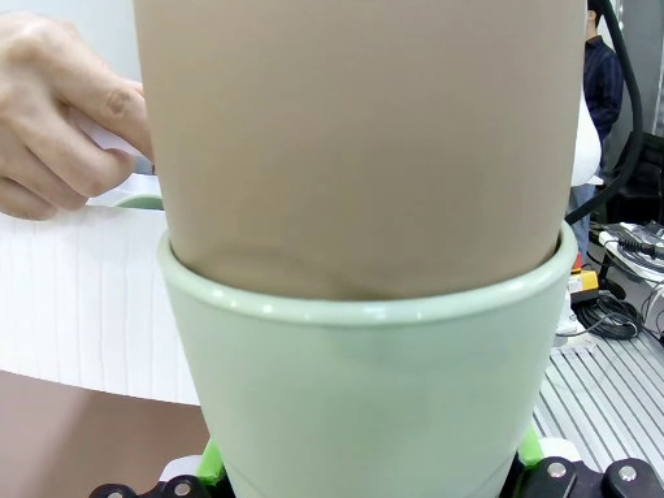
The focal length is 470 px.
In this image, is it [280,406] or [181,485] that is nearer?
[280,406]

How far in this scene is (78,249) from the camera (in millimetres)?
183

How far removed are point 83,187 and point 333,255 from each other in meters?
0.134

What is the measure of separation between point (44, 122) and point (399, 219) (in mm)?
145

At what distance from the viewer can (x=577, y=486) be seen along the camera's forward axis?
0.087 m

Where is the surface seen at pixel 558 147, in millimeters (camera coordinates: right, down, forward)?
(36, -16, 68)

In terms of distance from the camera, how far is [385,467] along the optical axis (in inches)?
2.95

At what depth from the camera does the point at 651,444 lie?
0.538 m

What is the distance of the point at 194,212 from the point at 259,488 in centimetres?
5.6

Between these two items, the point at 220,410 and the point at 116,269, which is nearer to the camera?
the point at 220,410

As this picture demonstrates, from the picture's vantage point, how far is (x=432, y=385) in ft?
0.226

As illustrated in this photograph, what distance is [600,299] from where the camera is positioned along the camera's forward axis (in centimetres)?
90.2

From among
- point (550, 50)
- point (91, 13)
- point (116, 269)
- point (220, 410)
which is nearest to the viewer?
point (550, 50)

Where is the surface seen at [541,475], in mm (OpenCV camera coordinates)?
(47, 50, 90)

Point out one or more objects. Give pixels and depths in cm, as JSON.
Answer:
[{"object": "mint cup", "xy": [373, 401], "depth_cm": 6.9}]

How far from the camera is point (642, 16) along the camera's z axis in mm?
2670

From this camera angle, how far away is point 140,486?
0.330m

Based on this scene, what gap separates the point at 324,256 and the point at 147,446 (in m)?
0.391
